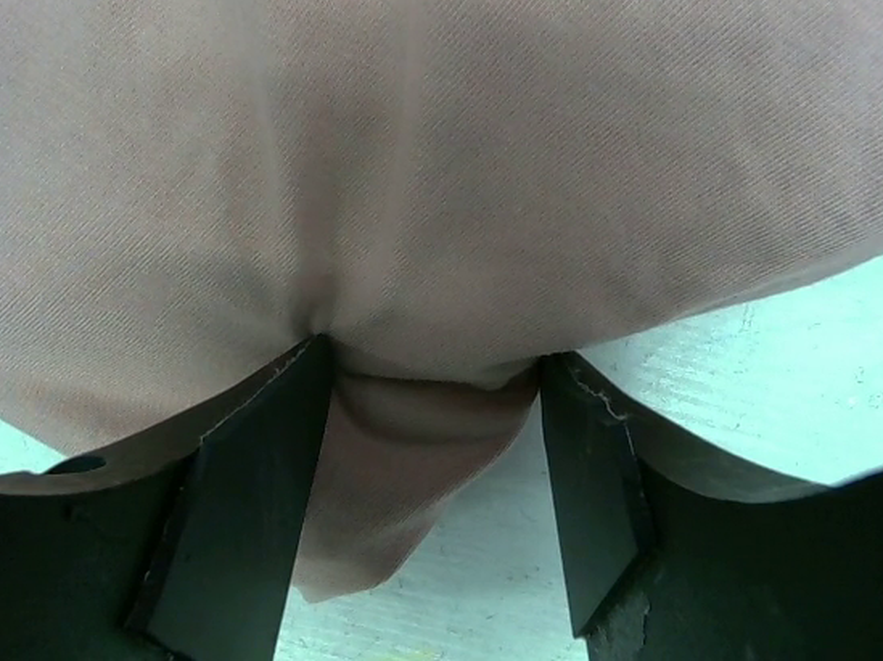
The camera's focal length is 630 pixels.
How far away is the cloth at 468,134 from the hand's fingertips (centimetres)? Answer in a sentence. It's 5.4 centimetres.
